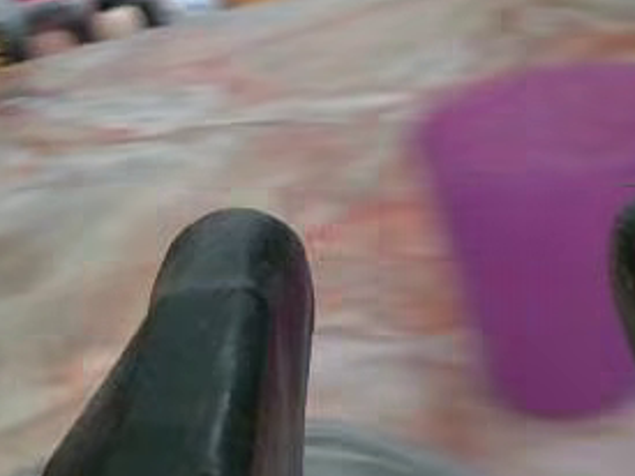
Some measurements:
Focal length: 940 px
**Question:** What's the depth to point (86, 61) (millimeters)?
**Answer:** I'd say 790 mm.

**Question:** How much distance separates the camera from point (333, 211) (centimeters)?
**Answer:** Looks like 41.2 cm.

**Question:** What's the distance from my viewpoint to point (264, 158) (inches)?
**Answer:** It's 19.3 in away.

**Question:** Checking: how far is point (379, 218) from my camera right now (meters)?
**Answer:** It's about 0.394 m away.

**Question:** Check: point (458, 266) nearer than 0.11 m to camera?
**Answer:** no

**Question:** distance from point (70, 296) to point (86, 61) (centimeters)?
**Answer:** It comes to 43.7 cm.

